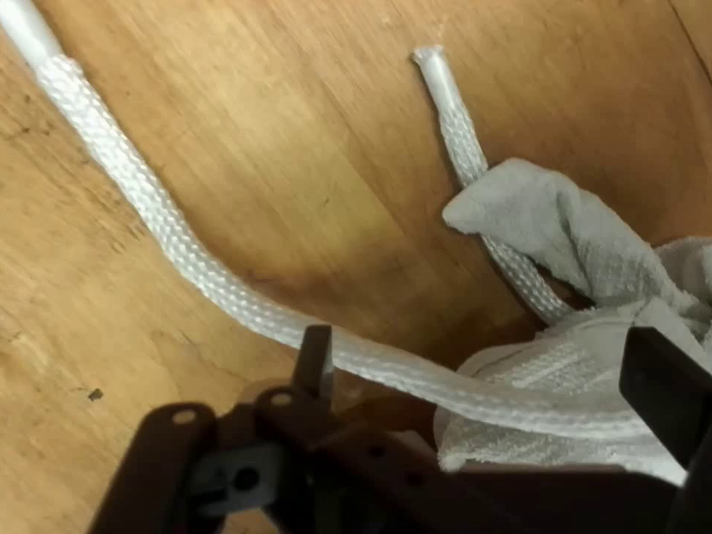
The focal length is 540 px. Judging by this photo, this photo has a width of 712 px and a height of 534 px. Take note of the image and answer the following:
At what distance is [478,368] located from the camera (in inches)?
8.42

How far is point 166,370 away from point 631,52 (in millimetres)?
248

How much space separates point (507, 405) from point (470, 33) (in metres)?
0.151

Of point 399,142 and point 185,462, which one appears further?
point 399,142

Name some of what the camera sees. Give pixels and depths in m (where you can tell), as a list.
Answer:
- greyish-white cloth (612, 252): 0.224 m
- white rope (226, 300)

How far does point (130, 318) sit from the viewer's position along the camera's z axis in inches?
9.32

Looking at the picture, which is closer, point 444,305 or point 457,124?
point 457,124

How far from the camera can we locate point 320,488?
0.095m

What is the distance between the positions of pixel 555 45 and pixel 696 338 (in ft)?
0.439

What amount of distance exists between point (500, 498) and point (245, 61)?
190 millimetres

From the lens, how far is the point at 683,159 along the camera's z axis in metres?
0.249

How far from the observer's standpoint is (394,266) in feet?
0.803

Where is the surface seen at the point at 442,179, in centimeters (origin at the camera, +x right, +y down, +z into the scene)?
(3.8, -3.8, 23.8)

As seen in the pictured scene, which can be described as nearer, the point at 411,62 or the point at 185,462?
the point at 185,462

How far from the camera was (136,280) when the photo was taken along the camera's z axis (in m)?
0.233

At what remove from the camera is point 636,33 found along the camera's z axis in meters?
0.233

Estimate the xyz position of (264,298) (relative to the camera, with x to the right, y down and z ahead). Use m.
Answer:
(-0.037, 0.013, 0.222)

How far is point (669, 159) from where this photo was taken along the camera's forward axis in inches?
9.75
